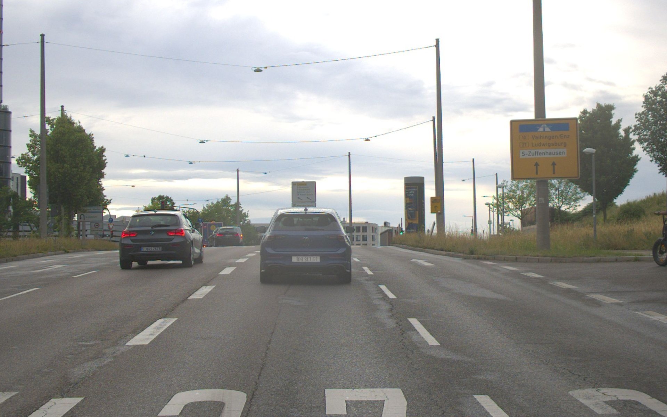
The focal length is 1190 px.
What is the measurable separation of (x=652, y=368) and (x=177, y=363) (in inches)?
177

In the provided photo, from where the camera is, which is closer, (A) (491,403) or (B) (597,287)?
(A) (491,403)

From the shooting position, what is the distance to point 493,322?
15.2 meters

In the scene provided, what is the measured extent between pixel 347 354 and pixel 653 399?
3.67 m

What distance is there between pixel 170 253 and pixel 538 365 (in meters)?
17.8

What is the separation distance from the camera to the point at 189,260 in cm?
2853

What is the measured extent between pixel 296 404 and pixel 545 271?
684 inches

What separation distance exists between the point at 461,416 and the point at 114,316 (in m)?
8.69

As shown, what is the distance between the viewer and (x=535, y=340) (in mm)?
13220

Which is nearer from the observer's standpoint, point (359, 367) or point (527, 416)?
point (527, 416)

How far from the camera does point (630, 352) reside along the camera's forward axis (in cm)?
1231

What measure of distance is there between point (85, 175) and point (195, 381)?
222 feet

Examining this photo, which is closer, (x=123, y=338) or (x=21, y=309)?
(x=123, y=338)

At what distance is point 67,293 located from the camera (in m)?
20.8

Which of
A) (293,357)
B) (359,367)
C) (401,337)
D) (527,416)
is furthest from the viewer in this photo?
(401,337)

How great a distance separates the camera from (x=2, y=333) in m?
14.4

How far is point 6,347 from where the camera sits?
12.8 meters

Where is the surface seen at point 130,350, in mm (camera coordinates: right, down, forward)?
(-2089, 1507, 12387)

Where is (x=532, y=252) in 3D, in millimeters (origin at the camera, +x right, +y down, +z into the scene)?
(5352, 1268, 31647)

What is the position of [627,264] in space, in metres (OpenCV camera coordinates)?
(6.69, 1.36, 26.85)

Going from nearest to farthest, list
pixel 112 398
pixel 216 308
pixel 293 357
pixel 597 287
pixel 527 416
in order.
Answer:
pixel 527 416
pixel 112 398
pixel 293 357
pixel 216 308
pixel 597 287

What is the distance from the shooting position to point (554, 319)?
1555 cm

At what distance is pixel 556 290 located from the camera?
20.5 m
